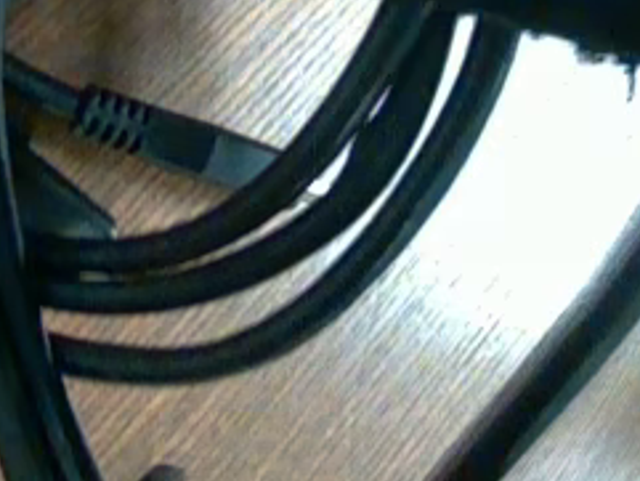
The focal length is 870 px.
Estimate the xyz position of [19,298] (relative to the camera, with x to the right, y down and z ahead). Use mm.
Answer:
(-40, 8, 115)

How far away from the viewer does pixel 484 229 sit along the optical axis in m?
0.21

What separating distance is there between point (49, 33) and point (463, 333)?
0.12 m

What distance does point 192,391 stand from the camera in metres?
0.18

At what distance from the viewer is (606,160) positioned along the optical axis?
0.744 feet

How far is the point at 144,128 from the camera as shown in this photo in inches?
6.48

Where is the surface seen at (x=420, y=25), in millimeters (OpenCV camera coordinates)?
(14, -29, 117)

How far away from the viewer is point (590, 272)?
0.743 feet

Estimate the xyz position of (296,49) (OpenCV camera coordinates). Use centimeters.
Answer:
(-0.5, -4.1, 18.3)

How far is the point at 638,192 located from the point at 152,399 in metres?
0.14

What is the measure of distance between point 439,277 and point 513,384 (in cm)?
3.6

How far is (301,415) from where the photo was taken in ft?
0.62

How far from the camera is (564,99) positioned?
8.62 inches

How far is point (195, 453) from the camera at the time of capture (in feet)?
0.59

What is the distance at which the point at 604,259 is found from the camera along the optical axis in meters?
0.23
